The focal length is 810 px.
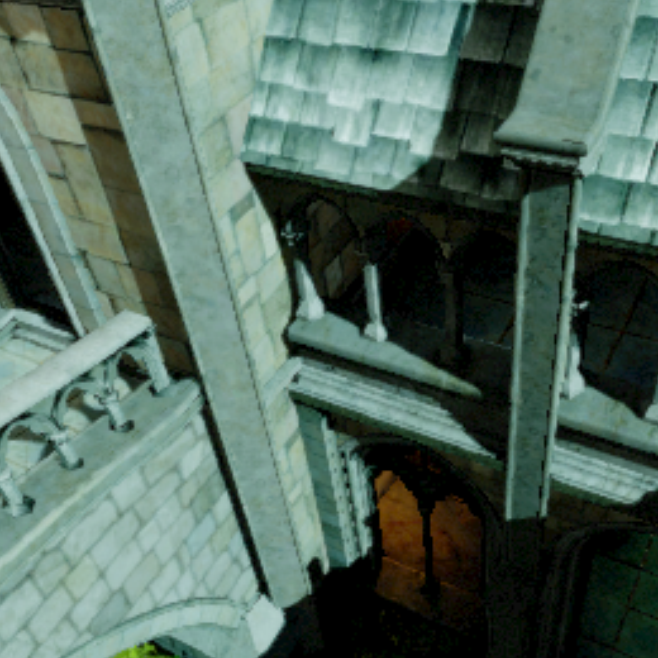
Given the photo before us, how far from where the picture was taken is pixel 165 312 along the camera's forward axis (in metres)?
8.59

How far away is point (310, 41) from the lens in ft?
26.2

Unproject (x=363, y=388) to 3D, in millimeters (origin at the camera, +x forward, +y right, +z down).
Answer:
(9914, 420, 758)

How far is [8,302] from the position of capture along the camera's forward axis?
34.4 feet

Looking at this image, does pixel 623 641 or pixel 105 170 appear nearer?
pixel 105 170

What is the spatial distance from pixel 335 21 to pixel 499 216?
2491mm

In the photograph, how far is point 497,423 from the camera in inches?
358

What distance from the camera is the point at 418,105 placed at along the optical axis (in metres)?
7.44

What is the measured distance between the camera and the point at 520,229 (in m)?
6.98

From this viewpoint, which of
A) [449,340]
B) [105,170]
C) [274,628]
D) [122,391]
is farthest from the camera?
[274,628]

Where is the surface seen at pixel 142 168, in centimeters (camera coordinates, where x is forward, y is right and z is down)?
(702, -159, -135)

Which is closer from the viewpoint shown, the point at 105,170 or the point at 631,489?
the point at 105,170

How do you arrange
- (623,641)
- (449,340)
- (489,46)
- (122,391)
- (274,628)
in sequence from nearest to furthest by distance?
(489,46)
(449,340)
(122,391)
(274,628)
(623,641)

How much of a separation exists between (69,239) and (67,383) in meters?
1.87

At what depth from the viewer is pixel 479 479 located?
9.94 meters

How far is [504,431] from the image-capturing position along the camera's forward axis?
29.8 feet

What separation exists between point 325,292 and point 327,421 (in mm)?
1711

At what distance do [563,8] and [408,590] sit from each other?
9.52m

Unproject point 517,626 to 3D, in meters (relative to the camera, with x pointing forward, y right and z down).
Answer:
(10.59, 2.52, 4.00)

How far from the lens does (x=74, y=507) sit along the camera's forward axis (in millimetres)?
7623

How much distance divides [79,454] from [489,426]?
4.47 m

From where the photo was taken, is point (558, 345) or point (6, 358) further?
point (6, 358)

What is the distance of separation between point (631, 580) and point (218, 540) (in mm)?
7333
